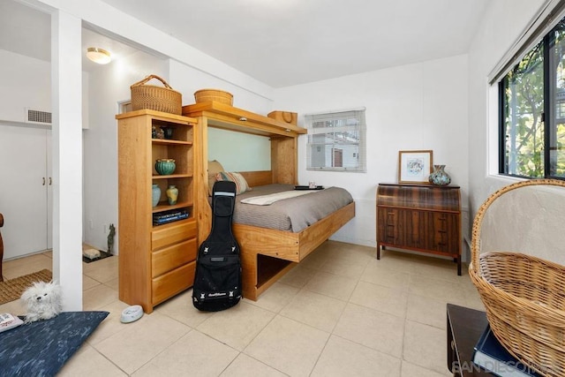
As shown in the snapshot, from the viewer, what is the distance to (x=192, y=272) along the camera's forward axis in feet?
7.64

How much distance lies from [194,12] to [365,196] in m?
3.02

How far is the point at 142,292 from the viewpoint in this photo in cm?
200

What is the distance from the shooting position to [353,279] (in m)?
2.60

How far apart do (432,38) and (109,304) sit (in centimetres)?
413

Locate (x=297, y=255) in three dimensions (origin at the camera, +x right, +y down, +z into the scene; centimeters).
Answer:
(12, 52, 191)

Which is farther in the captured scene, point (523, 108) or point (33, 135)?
point (33, 135)

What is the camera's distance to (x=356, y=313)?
6.47ft

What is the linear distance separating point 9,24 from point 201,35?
6.13 ft

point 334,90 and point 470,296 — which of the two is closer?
point 470,296

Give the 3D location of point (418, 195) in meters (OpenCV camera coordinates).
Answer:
(1.60, 0.08, 2.88)

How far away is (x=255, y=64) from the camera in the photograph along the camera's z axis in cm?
338

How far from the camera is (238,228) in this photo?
2195mm

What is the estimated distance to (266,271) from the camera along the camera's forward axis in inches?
101

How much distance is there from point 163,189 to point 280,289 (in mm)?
1545

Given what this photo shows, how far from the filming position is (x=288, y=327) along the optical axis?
1.81 metres

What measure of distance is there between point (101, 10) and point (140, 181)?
1.47 m

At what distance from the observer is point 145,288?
77.9 inches

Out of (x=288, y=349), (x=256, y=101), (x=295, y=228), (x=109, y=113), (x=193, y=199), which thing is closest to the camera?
(x=288, y=349)

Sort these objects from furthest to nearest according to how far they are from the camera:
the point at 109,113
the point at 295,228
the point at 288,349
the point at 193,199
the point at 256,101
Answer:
the point at 256,101 → the point at 109,113 → the point at 193,199 → the point at 295,228 → the point at 288,349

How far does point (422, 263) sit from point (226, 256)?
2445 mm

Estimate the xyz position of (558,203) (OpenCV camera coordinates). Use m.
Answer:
(1.16, 0.06, 1.03)

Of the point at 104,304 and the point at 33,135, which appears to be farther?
the point at 33,135
